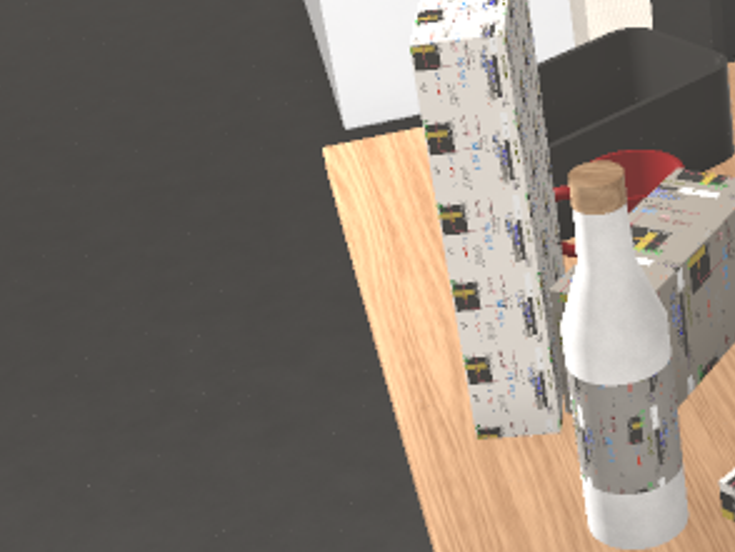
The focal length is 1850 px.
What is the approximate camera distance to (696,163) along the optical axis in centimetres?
145.1

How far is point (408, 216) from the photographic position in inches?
58.24

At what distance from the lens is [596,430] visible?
1033 mm

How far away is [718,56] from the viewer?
4.768ft

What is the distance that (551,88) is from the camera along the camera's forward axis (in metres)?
1.51

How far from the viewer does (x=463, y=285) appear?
1.13 meters

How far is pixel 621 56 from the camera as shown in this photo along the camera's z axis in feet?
5.04

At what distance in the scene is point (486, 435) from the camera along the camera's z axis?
1189mm

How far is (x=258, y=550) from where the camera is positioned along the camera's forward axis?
100.40 inches
